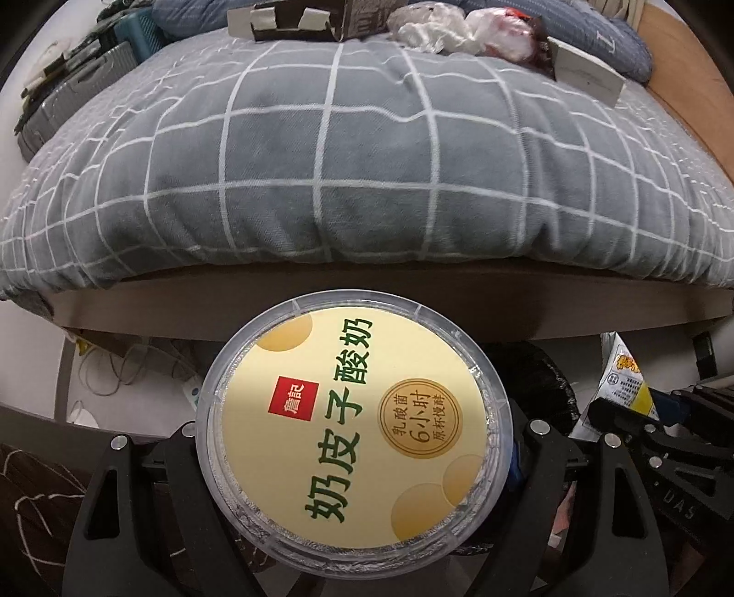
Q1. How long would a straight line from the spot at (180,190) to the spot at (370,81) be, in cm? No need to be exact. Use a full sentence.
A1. The 3D distance between the spot at (180,190) and the spot at (370,81) comes to 14 cm.

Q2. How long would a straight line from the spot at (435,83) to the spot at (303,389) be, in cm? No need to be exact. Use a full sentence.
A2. The 3D distance between the spot at (435,83) and the spot at (303,389) comes to 19 cm.

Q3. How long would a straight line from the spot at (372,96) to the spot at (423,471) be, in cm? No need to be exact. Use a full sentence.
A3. The 3D distance between the spot at (372,96) and the spot at (423,471) comes to 18 cm.

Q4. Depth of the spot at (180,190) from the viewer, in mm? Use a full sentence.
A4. The spot at (180,190) has a depth from the camera of 139 mm.

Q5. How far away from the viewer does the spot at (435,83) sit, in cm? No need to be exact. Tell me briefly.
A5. The spot at (435,83) is at a depth of 14 cm.

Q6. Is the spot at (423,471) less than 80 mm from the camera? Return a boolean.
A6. True

